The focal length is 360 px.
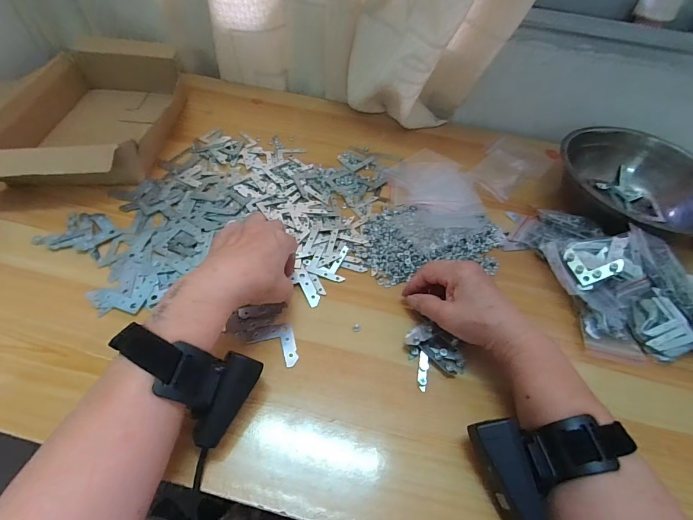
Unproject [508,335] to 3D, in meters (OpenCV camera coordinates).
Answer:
(0.135, 0.062, 0.303)

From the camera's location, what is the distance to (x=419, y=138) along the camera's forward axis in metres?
0.609

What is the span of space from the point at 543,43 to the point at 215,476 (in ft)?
2.323

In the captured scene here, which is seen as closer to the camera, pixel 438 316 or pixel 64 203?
pixel 438 316

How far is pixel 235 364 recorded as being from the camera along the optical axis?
0.955 ft

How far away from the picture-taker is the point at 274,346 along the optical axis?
1.147 ft

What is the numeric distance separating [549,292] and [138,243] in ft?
1.574

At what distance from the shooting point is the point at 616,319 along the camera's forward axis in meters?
0.384

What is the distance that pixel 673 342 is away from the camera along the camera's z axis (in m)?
0.370

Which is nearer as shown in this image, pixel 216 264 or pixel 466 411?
pixel 216 264

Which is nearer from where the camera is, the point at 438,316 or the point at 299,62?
the point at 438,316

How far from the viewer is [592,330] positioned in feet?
1.236

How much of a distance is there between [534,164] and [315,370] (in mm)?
480

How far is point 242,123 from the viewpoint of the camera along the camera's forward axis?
611 millimetres

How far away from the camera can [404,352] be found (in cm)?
35.6

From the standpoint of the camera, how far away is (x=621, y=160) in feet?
1.769

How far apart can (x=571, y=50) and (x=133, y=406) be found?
70.1cm

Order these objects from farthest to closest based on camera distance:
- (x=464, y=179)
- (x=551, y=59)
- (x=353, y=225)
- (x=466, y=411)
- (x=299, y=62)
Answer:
1. (x=299, y=62)
2. (x=551, y=59)
3. (x=464, y=179)
4. (x=353, y=225)
5. (x=466, y=411)

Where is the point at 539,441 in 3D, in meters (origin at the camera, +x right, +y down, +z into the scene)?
(0.145, 0.136, 0.273)

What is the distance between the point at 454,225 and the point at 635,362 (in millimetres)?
232

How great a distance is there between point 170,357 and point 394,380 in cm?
19.4

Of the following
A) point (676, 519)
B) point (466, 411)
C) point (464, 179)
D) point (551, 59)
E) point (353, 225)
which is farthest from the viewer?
point (551, 59)

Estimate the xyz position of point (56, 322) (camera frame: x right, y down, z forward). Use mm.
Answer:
(-282, 60, 354)
